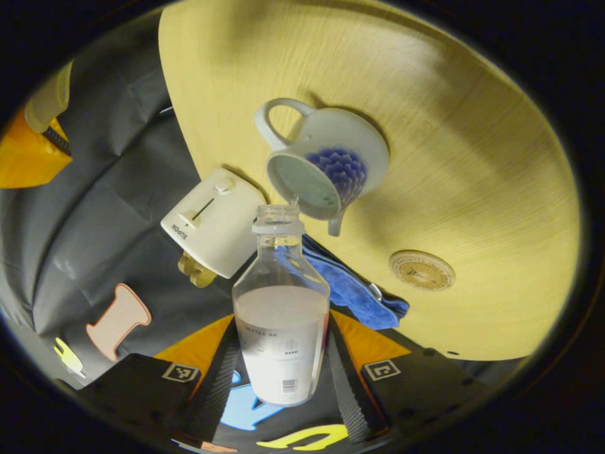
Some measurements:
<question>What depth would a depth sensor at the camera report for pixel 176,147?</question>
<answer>Approximately 49.9 cm.</answer>
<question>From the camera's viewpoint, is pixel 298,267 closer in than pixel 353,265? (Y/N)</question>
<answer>Y.</answer>
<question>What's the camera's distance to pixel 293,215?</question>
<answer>Approximately 11.4 cm.</answer>
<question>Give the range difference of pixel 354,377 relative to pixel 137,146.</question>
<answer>Approximately -35.9 cm.</answer>
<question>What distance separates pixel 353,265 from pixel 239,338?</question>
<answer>Approximately 27.2 cm.</answer>
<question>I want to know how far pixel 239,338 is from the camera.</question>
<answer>Approximately 10.8 cm.</answer>
